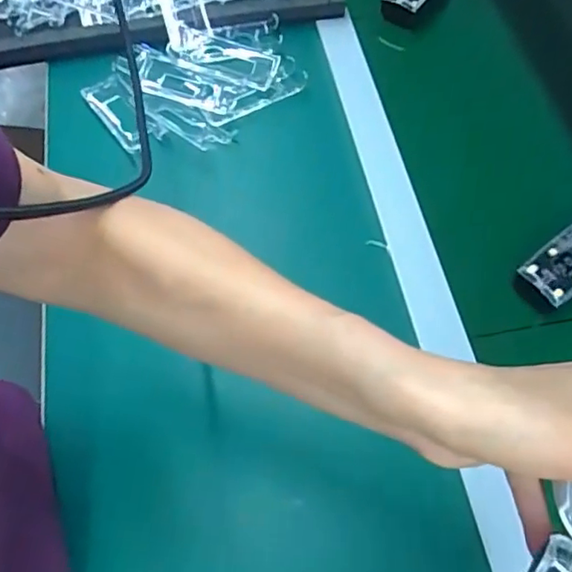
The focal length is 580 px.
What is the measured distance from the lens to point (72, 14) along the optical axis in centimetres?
63.4

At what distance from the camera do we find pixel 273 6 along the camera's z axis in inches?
24.45

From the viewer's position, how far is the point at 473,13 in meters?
0.650

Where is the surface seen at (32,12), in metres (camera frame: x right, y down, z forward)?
(-0.280, -0.302, 0.636)

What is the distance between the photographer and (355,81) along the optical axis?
640 millimetres

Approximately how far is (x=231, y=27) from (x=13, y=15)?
9.82 inches

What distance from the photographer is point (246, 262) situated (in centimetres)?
28.2

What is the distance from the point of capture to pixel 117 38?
609 millimetres

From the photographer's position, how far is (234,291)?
0.270 m

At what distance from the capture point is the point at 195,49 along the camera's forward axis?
61.3 cm

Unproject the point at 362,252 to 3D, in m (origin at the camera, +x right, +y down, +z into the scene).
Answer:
(0.069, -0.030, 0.512)

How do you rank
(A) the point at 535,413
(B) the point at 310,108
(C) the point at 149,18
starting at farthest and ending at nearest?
1. (C) the point at 149,18
2. (B) the point at 310,108
3. (A) the point at 535,413

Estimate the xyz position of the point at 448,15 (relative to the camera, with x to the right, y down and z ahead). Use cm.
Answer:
(19.0, -31.5, 65.0)

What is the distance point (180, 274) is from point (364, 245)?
0.263 meters

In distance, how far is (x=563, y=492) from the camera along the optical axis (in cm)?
23.8

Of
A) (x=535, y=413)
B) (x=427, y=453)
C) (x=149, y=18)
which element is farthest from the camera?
(x=149, y=18)

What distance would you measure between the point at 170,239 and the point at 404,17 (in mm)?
497

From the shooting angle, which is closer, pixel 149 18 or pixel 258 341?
pixel 258 341

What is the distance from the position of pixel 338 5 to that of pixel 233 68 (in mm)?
140

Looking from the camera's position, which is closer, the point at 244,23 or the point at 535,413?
the point at 535,413

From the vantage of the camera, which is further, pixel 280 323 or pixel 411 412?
pixel 280 323

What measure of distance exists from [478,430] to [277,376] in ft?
0.317

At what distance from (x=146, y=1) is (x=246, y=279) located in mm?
491
